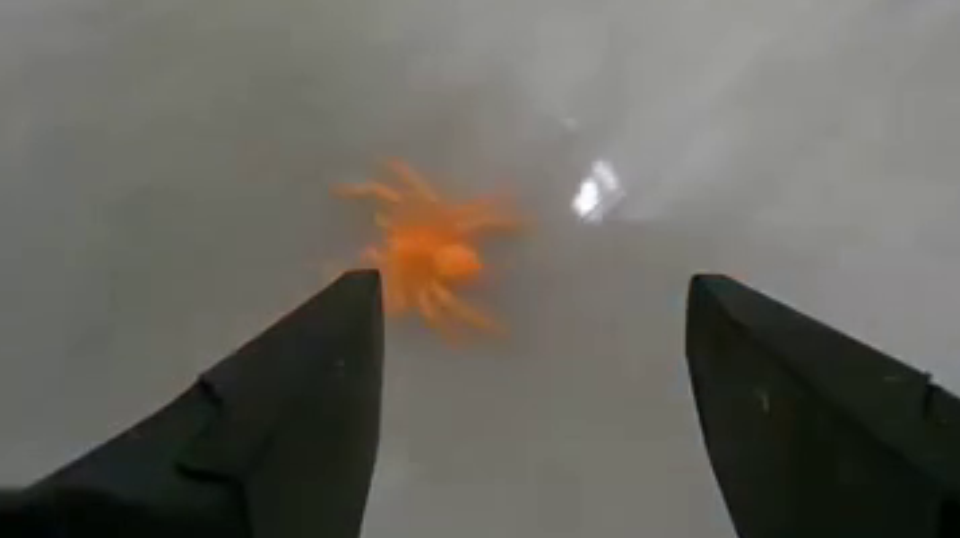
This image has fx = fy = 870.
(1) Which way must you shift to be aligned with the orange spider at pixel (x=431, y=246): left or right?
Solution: Hmm, left.
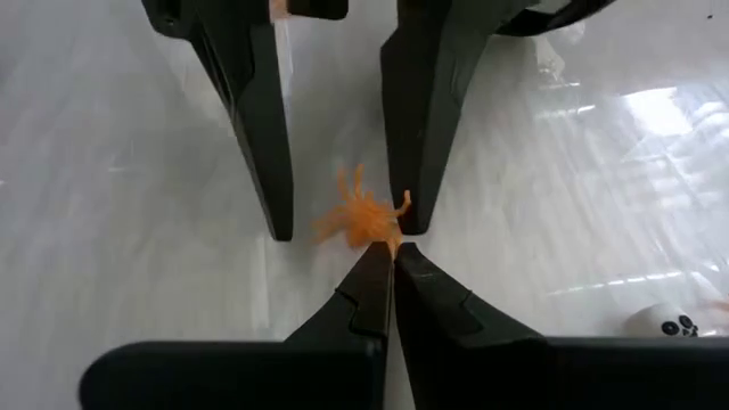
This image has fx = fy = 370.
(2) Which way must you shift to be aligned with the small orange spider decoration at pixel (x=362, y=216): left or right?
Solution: Hmm, left.
